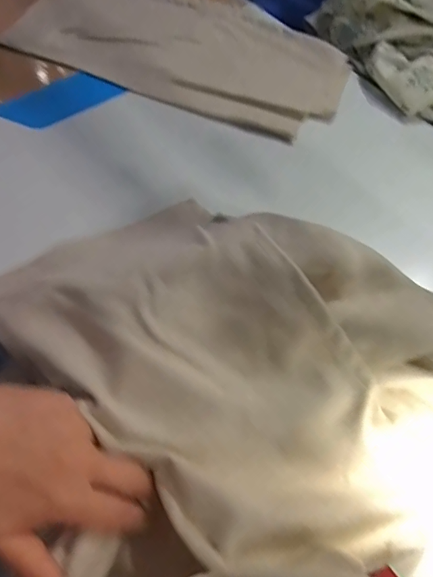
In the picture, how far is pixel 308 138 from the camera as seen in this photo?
20.01 inches

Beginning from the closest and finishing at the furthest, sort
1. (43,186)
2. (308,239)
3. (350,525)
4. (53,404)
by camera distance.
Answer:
(53,404)
(350,525)
(308,239)
(43,186)

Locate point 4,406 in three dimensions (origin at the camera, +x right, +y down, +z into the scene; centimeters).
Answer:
(-11.6, 6.5, 24.1)

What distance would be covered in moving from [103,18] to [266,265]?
490 mm

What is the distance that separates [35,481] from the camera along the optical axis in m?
0.23

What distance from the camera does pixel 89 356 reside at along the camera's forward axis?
30.8cm

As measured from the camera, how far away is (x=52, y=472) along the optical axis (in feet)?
0.77

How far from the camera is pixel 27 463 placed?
9.09 inches

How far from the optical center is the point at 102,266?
354 mm

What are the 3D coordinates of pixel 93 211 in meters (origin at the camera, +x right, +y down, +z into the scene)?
(-0.129, -0.080, 0.469)

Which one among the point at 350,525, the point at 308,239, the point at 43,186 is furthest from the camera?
the point at 43,186

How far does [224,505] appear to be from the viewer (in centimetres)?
25.6

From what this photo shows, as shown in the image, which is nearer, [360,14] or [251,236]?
[251,236]

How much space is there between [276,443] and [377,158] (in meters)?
0.35

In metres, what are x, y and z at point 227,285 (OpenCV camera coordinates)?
(0.008, -0.002, 0.312)

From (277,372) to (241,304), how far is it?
0.179 feet

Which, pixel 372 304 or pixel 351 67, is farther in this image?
pixel 351 67

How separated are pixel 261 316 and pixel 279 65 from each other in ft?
1.33

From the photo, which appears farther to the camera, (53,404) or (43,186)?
(43,186)

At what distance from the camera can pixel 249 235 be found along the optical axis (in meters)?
0.32

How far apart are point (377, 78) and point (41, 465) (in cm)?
54.6

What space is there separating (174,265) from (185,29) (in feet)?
1.42

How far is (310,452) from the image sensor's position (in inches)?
11.75
